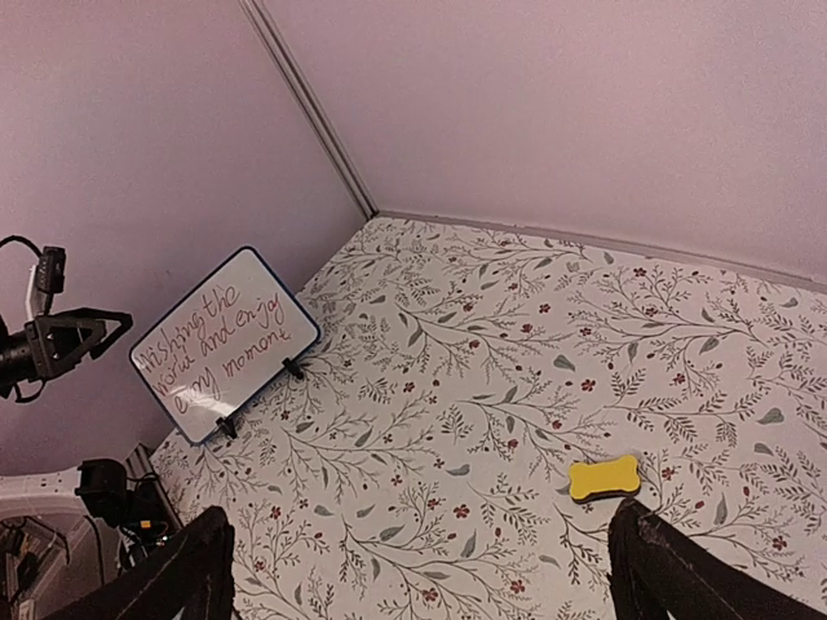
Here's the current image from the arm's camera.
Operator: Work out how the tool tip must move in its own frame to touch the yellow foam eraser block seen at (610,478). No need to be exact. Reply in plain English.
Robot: You'd move 19 cm right, 22 cm down and 20 cm forward.
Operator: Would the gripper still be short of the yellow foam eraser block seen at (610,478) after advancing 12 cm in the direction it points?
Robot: Yes
